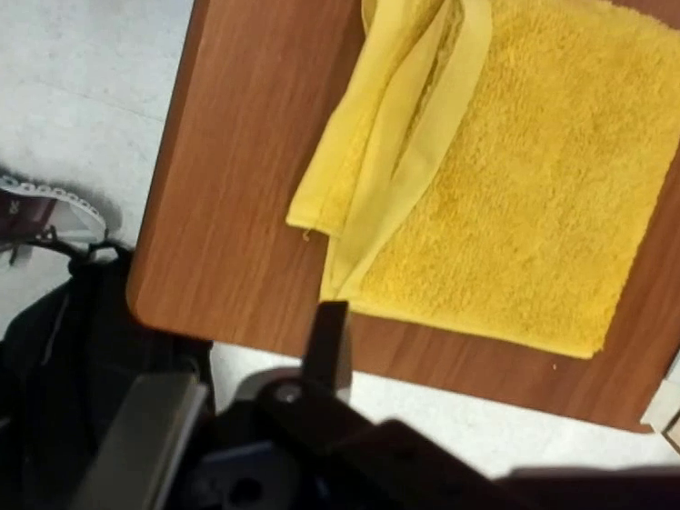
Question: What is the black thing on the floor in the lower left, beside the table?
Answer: It looks like a black backpack.

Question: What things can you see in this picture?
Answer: I can see a folded yellow towel on a brown table, a black bag, a shoe, a pale floor and part of a dark gripper.

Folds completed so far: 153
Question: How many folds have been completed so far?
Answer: So far, 153 folds have been completed.

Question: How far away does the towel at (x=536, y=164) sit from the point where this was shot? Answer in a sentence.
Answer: The depth is 0.33 m.

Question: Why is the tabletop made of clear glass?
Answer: It isn't clear glass; the tabletop is brown with a wood-grain look.

